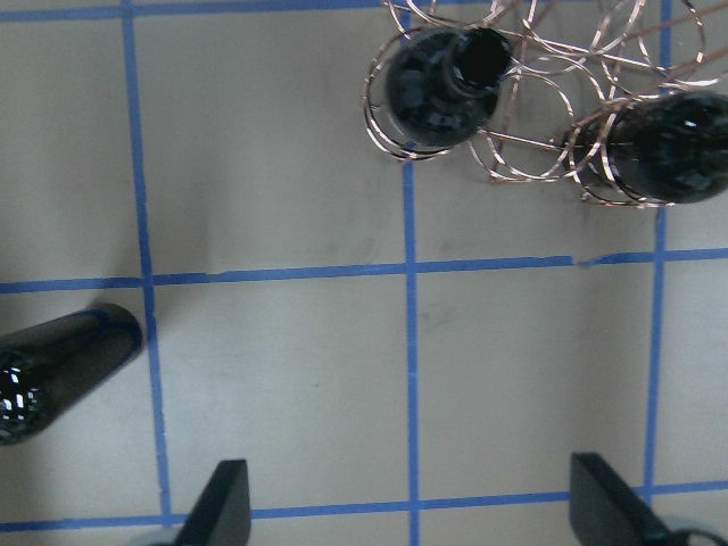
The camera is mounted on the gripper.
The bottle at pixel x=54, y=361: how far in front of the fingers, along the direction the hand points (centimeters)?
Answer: 19.4
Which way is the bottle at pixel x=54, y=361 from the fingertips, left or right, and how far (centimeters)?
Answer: left: 22.4
